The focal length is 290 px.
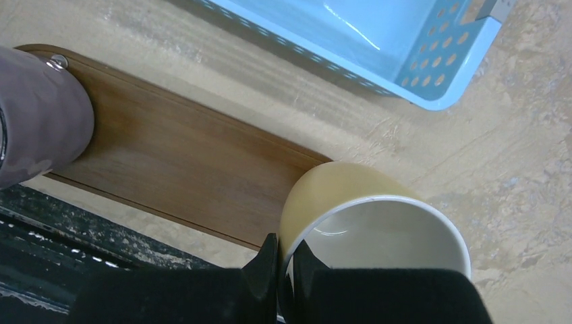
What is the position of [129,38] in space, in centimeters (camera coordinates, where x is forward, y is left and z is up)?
(24.0, 13.4, 10.5)

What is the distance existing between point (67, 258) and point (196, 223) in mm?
136

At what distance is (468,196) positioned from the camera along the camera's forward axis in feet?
0.956

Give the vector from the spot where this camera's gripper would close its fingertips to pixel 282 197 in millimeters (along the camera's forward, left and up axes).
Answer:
(105, 5, 9)

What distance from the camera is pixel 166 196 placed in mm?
246

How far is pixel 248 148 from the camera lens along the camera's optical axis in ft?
0.789

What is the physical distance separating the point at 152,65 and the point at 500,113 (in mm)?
320

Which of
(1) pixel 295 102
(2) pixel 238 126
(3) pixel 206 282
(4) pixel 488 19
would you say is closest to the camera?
(3) pixel 206 282

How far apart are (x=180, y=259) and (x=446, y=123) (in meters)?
0.290

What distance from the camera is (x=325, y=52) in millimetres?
172

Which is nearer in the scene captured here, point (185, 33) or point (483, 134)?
point (185, 33)

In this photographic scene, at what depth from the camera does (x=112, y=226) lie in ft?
0.926

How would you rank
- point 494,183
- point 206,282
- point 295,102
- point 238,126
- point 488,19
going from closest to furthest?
point 206,282 < point 488,19 < point 238,126 < point 295,102 < point 494,183

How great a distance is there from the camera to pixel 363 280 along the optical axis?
0.112ft

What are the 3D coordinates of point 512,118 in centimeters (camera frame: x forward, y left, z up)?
(27.7, -21.2, 4.5)

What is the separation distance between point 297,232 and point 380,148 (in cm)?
18.5

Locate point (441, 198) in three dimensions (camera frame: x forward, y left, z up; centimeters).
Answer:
(29.0, -15.0, -3.3)

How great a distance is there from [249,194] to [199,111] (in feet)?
0.259

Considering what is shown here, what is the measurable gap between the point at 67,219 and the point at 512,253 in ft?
1.500

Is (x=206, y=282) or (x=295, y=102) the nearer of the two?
(x=206, y=282)

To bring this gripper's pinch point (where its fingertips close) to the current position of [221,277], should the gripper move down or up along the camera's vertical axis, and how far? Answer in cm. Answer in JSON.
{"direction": "up", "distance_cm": 2.0}

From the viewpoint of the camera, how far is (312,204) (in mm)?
125

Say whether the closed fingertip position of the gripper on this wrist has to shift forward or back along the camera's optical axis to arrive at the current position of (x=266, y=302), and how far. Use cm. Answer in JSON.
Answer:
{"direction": "back", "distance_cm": 7.7}

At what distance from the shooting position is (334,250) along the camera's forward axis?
0.184 metres

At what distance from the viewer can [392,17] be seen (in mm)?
247

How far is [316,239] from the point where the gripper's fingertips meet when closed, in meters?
0.053

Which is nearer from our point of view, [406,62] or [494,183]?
[406,62]
